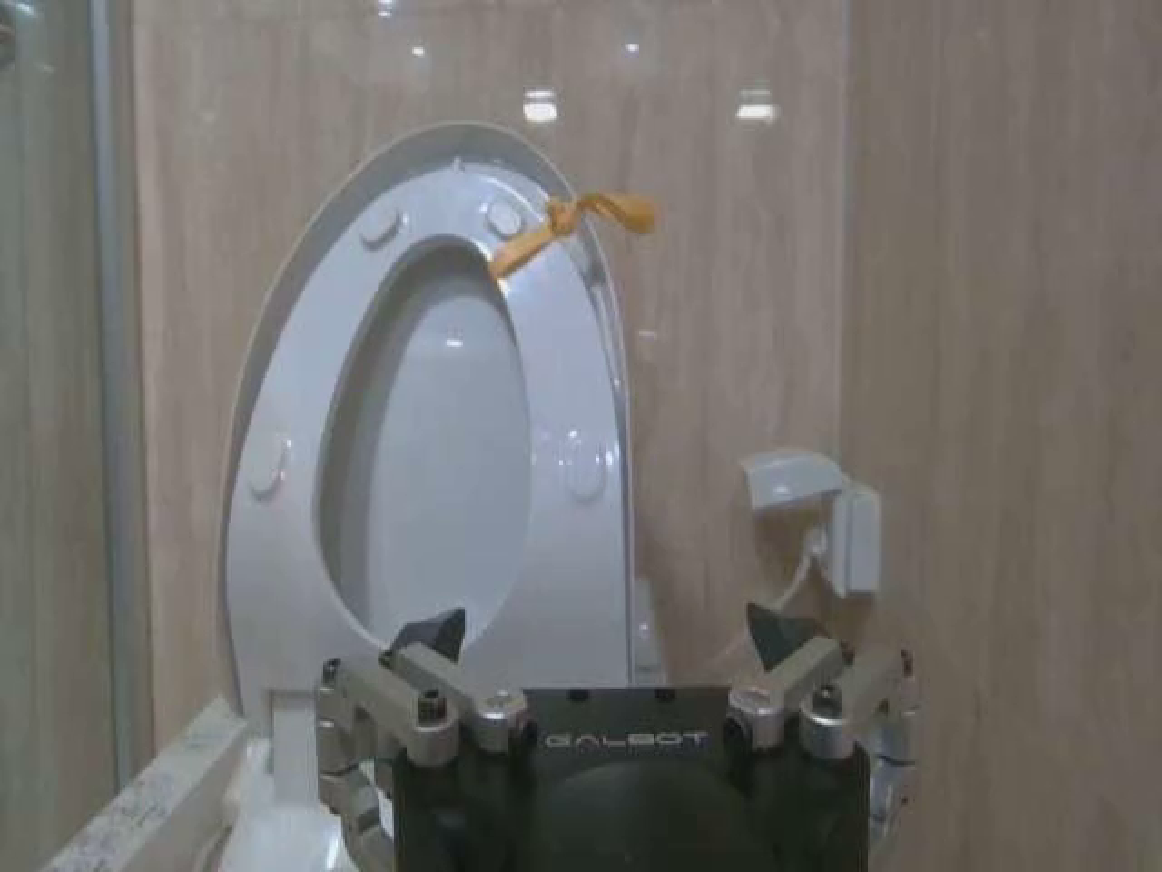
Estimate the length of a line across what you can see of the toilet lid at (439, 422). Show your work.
Physical size ≈ 37.6 cm
Endpoints: (234, 429), (626, 417)
Size in the image = √((626 − 234)² + (429 − 417)²) = 392 px
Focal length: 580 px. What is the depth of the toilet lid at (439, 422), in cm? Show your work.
Depth = focal length × physical size ÷ size in the image = 580 × 37.6 ÷ 392 = 55.6 cm
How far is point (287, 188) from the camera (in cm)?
86.9
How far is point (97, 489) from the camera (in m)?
0.846
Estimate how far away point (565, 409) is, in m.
0.515
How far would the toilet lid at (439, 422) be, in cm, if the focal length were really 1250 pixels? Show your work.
Depth = focal length × physical size ÷ size in the image = 1250 × 37.6 ÷ 392 = 119.9 cm
